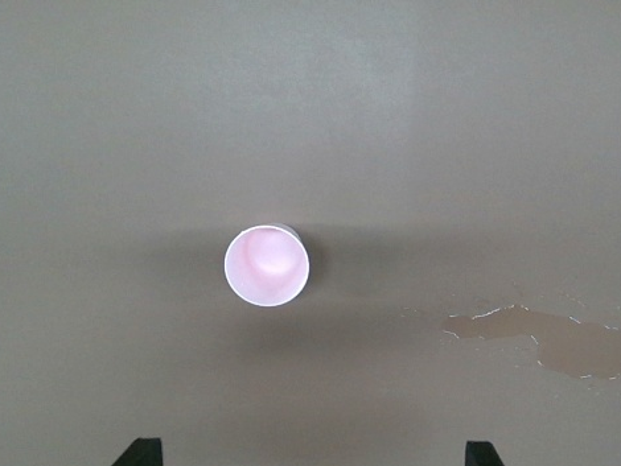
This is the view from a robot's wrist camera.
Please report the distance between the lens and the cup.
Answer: Around 0.548 metres
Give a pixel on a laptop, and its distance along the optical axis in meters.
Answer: Not in this picture
